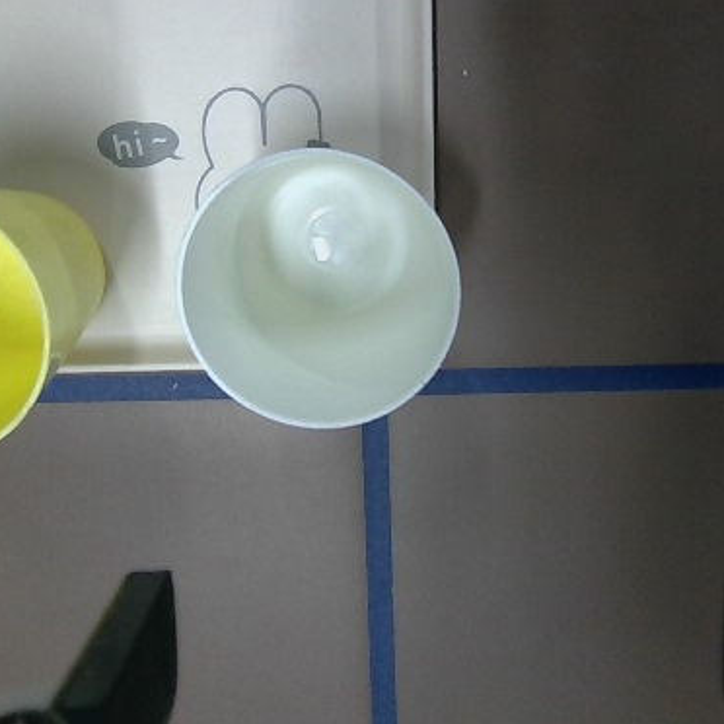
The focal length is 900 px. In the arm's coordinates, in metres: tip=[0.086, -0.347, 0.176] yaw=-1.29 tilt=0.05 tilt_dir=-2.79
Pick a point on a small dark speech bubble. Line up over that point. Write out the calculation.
Small dark speech bubble: at (135, 144)
Where the gripper would land: (423, 345)
Error right in the picture ≈ -0.100 m
Error up in the picture ≈ 0.076 m
Picture right, in the arm's axes = (cos(yaw), sin(yaw)) = (cos(-1.29), sin(-1.29)) = (0.277, -0.961)
Picture up, in the arm's axes = (-sin(yaw), cos(yaw)) = (0.961, 0.277)
Move = error right × picture right + error up × picture up = -0.100 × (0.277, -0.961) + 0.076 × (0.961, 0.277) = (0.045, 0.117) m
Goal = tip + move = (0.086, -0.347) + (0.045, 0.117) = (0.131, -0.230) m
Distance to move = √(0.045² + 0.117²) = 0.125 m
Lined up before moving (within 0.02 m)? 0.125 ≥ 0.02, so no
